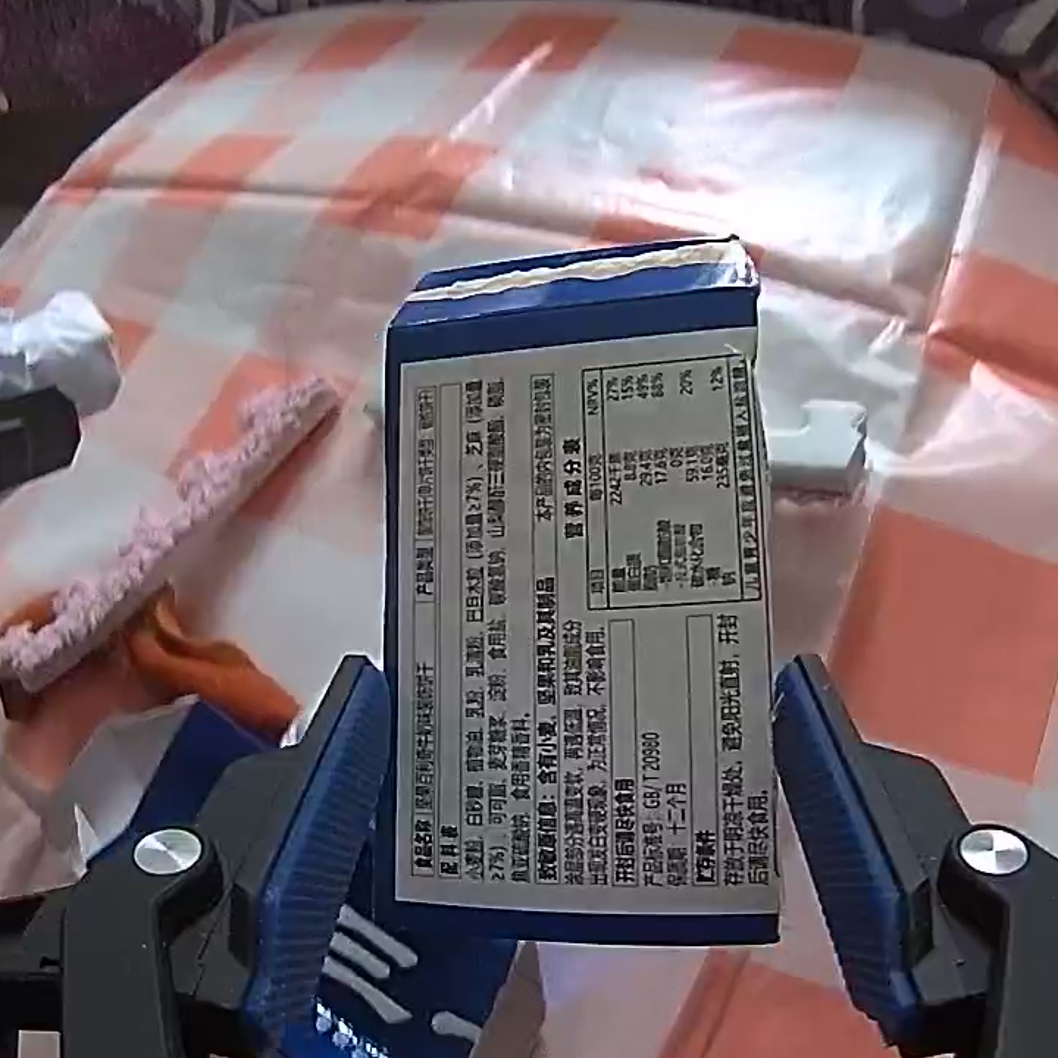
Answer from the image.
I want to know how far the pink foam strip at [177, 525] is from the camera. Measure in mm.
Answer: I'd estimate 251 mm.
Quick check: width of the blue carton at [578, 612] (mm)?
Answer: Something like 51 mm.
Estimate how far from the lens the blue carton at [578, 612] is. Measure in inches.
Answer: Roughly 4.5 in from the viewpoint.
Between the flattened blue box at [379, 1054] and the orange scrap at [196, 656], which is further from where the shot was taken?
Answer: The orange scrap.
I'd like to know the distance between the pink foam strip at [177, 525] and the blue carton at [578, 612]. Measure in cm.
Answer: Best guess: 18.3 cm.
